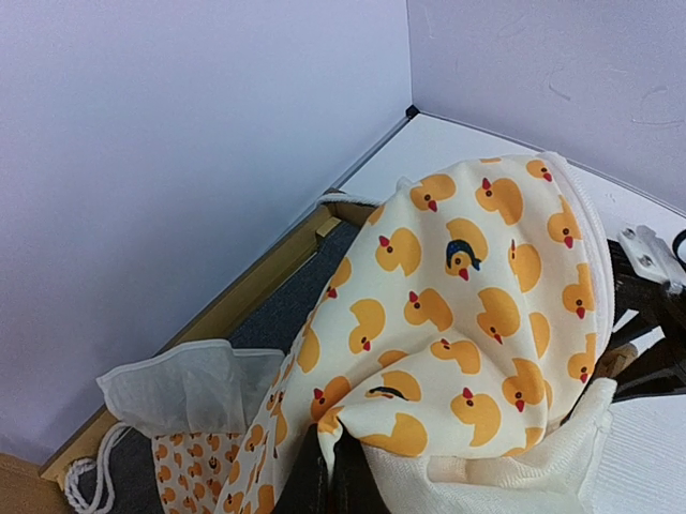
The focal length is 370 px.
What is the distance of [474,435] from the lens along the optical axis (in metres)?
0.080

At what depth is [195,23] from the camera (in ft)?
1.035

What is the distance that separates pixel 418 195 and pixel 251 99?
0.376 metres

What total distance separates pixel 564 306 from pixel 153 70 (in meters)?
0.383

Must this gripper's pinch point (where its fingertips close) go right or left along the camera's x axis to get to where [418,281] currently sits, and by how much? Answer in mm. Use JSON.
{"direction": "right", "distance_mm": 27}

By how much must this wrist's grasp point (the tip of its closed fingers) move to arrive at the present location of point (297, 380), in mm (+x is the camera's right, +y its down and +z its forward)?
(-9, -17, 4)

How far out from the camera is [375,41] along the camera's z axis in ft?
1.841

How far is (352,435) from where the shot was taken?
0.080 m

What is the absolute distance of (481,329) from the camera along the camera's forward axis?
9.8cm

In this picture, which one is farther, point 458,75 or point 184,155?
point 458,75

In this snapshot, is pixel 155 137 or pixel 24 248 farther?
pixel 155 137

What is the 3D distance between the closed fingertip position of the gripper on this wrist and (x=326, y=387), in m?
0.016

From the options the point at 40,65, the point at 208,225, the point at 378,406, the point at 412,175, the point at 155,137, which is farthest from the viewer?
the point at 412,175

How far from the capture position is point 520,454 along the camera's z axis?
0.088 metres

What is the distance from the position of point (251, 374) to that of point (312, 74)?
405mm

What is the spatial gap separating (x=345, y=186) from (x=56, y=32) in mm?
478

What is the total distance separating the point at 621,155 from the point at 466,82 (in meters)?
0.330

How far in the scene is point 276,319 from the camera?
1.251ft

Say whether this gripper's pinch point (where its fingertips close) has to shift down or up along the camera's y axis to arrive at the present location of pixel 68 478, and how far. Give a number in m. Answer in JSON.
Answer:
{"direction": "down", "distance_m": 0.189}

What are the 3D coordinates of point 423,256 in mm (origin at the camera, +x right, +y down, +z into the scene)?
(28, 2, 110)

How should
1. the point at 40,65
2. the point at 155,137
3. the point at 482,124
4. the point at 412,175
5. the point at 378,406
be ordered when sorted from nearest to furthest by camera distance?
the point at 378,406 → the point at 40,65 → the point at 155,137 → the point at 412,175 → the point at 482,124

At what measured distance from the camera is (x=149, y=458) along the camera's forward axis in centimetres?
29.3

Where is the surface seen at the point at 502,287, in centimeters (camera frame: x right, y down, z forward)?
(4.9, 1.1, 9.6)

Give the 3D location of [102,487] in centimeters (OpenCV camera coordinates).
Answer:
(-23.4, 24.1, 26.5)

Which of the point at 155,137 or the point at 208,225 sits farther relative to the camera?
the point at 208,225

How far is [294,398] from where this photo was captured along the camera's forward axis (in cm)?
9.4

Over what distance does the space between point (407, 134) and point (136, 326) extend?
57.5cm
